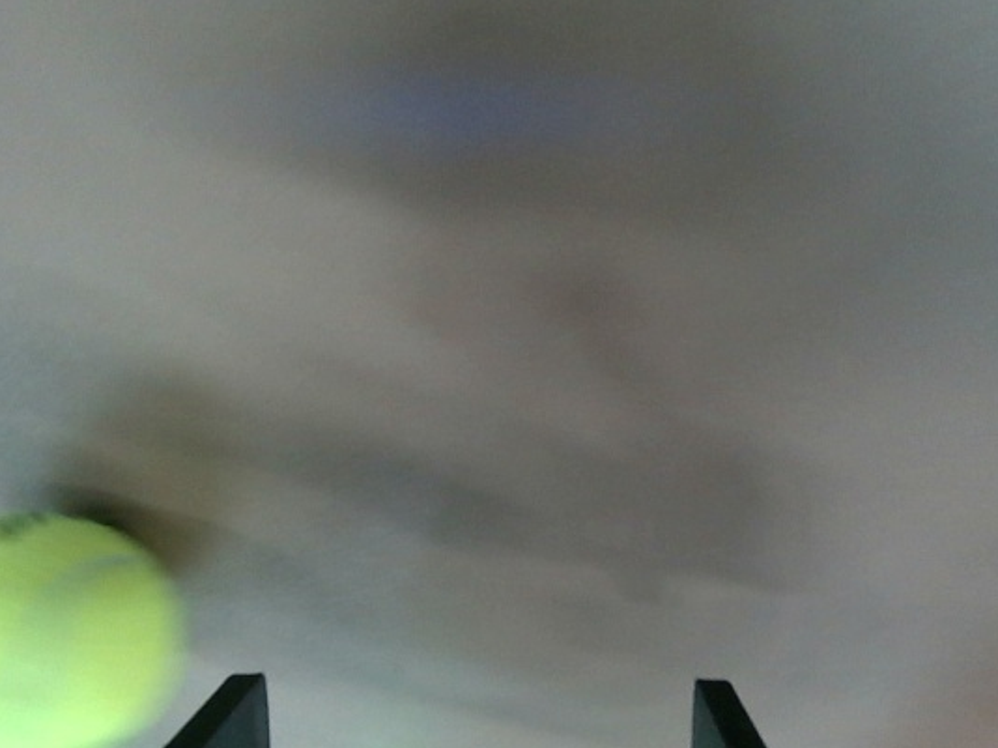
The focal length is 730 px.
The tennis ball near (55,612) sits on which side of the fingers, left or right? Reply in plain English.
The lateral correction needed for the tennis ball near (55,612) is to the left.
